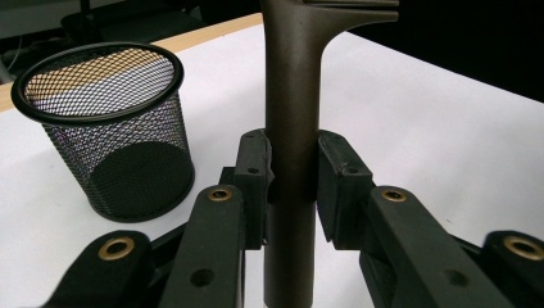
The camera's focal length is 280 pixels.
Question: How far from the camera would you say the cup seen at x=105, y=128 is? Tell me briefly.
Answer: Looks like 14.1 centimeters.

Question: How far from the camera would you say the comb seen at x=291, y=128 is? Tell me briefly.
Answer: Close to 8.4 centimeters.

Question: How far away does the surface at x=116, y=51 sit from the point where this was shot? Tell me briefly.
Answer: That's 19.2 centimeters.

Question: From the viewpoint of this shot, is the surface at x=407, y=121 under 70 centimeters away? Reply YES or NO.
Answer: YES

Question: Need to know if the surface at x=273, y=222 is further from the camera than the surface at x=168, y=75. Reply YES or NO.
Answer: NO

